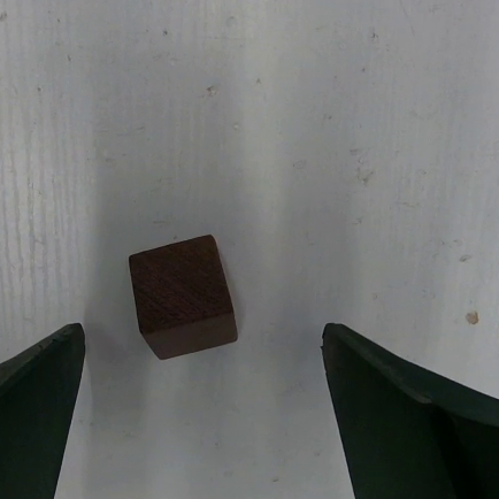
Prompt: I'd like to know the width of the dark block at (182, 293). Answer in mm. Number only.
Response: 29

